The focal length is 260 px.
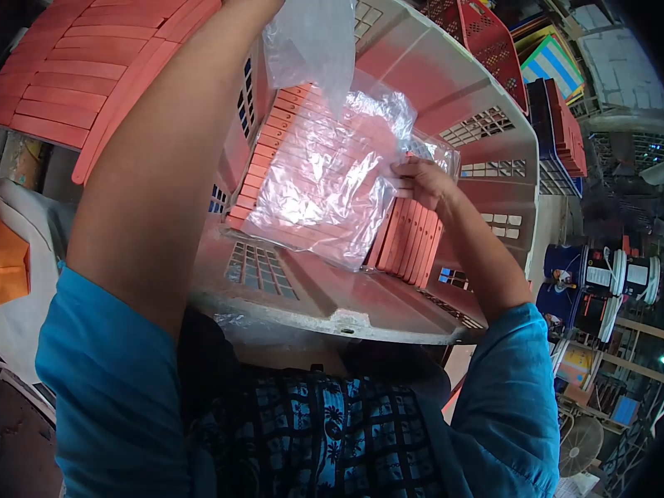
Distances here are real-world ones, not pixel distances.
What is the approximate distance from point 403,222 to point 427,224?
0.208 ft

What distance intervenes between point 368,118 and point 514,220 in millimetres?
317

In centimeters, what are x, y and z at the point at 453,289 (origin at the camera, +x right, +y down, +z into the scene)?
(26.6, 8.5, 50.8)

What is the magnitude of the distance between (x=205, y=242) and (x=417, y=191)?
0.325m

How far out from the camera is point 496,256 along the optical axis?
28.0 centimetres

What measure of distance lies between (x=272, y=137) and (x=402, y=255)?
0.298 metres

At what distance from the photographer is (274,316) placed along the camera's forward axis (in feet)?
0.603

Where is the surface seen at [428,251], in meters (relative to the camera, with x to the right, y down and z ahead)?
(0.190, 0.003, 0.478)

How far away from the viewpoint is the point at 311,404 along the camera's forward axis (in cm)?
20.6

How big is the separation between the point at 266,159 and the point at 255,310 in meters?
0.245

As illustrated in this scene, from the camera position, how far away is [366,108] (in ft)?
1.276

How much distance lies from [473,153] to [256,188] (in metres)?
0.456

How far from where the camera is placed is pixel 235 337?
1.603 ft

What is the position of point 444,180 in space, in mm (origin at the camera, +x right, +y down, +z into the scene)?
(165, -99, 337)

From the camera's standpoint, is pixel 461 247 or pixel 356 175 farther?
pixel 356 175

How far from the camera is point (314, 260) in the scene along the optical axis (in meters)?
0.362

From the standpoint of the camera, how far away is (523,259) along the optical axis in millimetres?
341

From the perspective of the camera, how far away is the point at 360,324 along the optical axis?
0.213 meters

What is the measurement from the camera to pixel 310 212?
37.8 cm
